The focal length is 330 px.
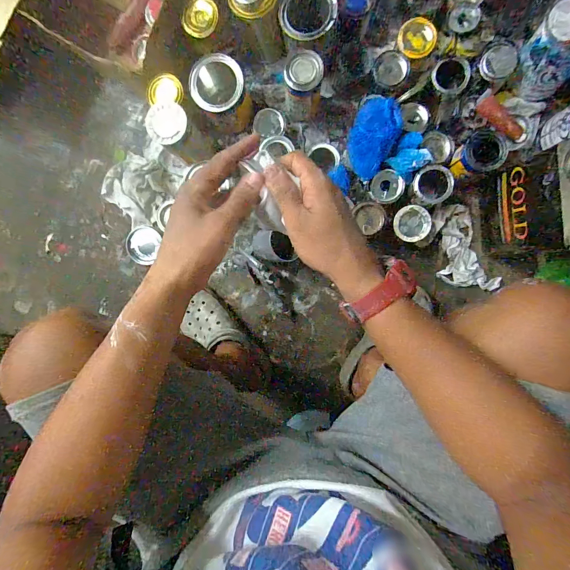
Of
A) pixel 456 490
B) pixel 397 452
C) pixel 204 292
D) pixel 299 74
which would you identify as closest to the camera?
pixel 456 490

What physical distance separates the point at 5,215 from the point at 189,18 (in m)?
0.663

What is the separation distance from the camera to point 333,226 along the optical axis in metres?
0.304

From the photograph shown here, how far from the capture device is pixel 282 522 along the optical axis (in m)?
0.341

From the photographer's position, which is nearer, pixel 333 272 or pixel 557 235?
pixel 333 272

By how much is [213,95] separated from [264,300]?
1.552 feet

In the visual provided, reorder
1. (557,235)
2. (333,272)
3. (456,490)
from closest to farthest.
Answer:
(333,272)
(456,490)
(557,235)

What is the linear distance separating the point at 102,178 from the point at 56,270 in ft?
0.866

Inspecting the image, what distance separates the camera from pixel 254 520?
0.351 metres

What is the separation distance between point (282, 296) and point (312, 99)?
1.437ft

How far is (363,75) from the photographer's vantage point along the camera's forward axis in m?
0.679

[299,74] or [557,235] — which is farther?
[299,74]

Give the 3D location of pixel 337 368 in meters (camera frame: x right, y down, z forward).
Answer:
(0.120, 0.191, 0.758)

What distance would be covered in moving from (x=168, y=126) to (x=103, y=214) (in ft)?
1.157

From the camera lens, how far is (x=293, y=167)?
12.88 inches

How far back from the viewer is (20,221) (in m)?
0.843

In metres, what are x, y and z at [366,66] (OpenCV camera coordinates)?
(0.165, -0.445, 0.672)

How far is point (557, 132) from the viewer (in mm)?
639

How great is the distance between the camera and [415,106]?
660mm

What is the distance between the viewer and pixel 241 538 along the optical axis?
1.114ft

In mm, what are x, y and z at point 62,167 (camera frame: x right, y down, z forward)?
(-543, -288, 806)

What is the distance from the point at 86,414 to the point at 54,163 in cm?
76.4

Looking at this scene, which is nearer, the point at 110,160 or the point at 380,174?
the point at 380,174
